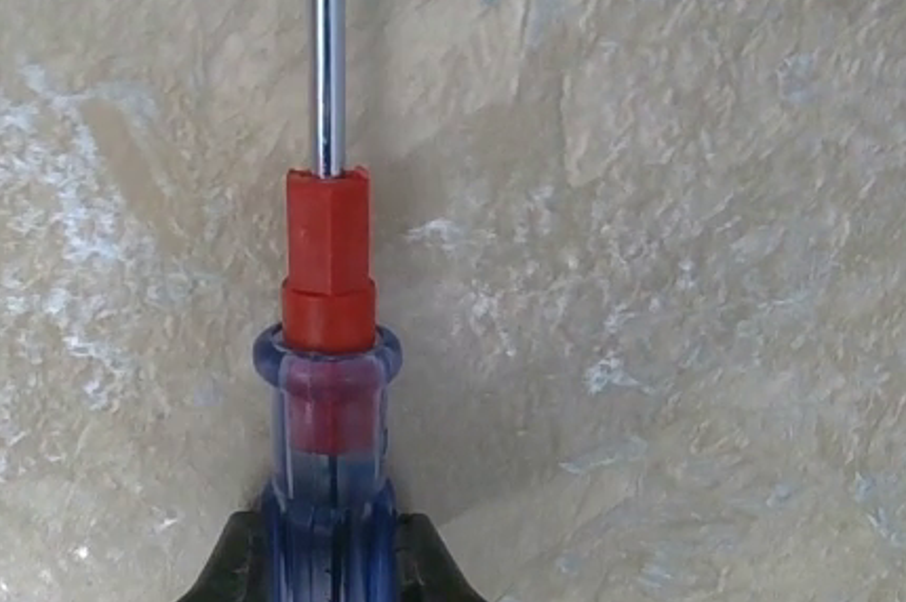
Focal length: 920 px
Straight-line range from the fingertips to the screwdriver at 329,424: 1.2 inches.
